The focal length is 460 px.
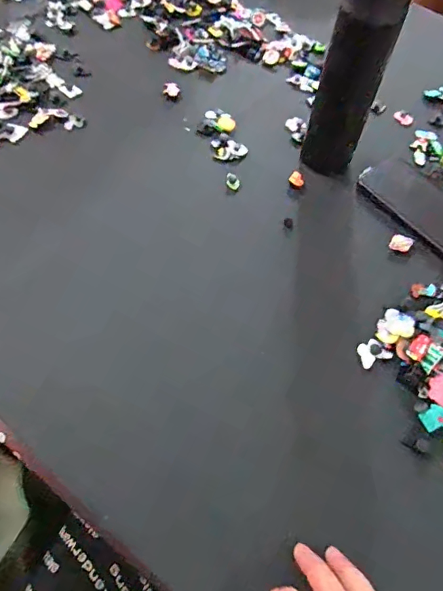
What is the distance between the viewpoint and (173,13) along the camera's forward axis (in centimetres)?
75.7

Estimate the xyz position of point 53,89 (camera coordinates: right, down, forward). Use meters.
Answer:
(-0.224, -0.274, 0.623)

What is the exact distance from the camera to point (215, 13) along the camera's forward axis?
2.516 ft

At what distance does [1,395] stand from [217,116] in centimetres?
43.5

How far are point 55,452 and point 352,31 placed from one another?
535 millimetres

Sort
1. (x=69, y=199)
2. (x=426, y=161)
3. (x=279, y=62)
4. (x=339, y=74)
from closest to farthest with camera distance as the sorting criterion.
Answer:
(x=339, y=74) < (x=69, y=199) < (x=426, y=161) < (x=279, y=62)

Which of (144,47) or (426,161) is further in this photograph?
(144,47)

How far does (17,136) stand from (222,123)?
0.257 m

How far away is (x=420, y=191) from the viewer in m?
0.555

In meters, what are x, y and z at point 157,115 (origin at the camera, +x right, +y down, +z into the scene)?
(-0.086, -0.239, 0.618)

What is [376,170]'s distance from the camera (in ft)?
1.863

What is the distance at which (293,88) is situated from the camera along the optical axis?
2.197 feet

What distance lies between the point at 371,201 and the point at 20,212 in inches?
16.08

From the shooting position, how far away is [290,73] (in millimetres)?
688

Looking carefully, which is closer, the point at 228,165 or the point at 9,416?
the point at 9,416

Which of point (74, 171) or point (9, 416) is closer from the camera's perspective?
point (9, 416)

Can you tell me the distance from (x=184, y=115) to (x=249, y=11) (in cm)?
28.9

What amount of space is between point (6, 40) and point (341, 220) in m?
0.534

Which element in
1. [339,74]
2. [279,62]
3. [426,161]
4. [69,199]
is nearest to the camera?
[339,74]

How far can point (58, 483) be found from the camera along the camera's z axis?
0.496 meters

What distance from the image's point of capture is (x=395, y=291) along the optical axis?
479 millimetres

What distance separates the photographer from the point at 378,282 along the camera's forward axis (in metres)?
0.483

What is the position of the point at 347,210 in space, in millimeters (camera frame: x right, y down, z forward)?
(145, -98, 534)
